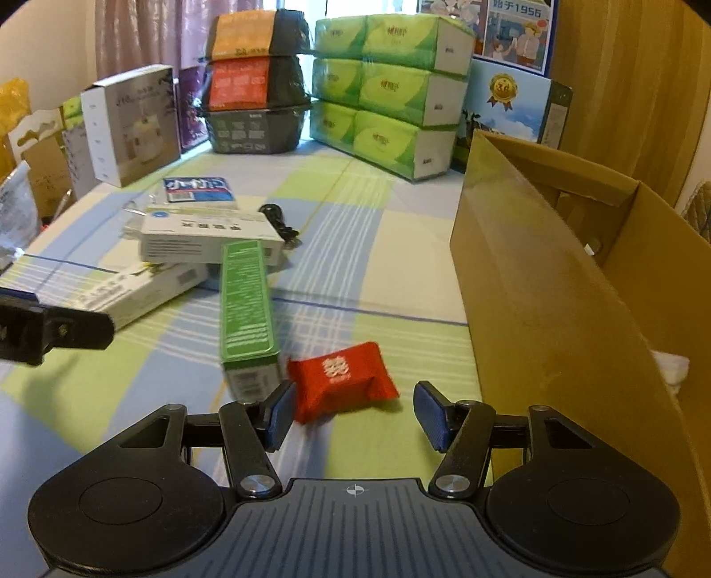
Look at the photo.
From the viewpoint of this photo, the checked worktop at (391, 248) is 12.9 in away.
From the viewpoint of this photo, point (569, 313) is 4.4 in away.
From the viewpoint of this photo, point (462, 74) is 14.6 in away.
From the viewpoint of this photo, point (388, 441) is 7.3 in away.
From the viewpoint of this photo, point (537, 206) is 5.5 in away.
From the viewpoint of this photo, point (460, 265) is 11.4 in away.
